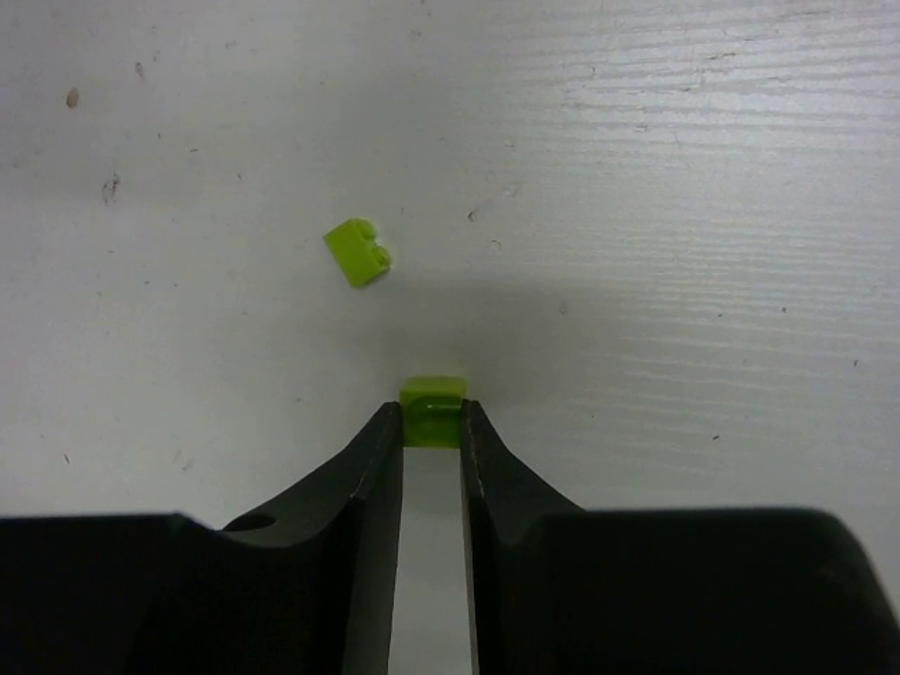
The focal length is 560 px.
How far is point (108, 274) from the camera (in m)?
0.170
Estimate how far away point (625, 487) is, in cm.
14.9
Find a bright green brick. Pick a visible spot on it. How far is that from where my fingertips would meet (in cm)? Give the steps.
Where the fingertips would meet: pixel (433, 413), depth ≈ 14.9 cm
Bright green brick: pixel (429, 400), depth ≈ 14.5 cm
Forward = object depth - fingertip depth = 14.5 - 14.9 = -0.4 cm
Right of the fingertips ≈ -0.1 cm
Down from the fingertips ≈ -0.4 cm
Distance = sqrt(forward^2 + right^2 + down^2) = sqrt((-0.4)^2 + (-0.1)^2 + (-0.4)^2) = 0.6 cm
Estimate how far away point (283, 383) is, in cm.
16.4
